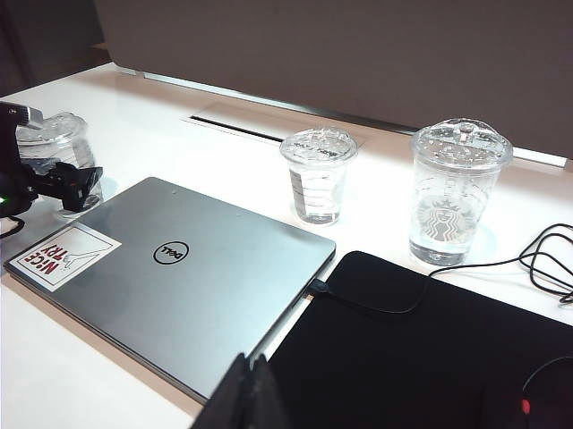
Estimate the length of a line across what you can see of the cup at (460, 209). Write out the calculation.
Real span ≈ 16.1 cm
Edge pixels: (459, 263), (462, 119)
Span in pixels = √((462 − 459)² + (263 − 119)²) = 144 px
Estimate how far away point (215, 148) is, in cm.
74.1
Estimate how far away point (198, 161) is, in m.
0.704
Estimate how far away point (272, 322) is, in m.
0.393
